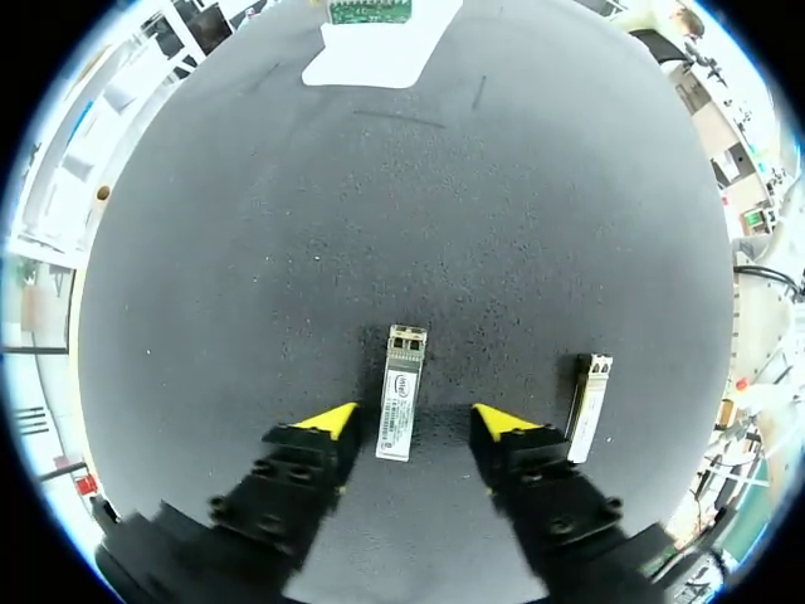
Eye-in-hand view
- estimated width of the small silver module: 13 mm
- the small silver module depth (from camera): 97 mm
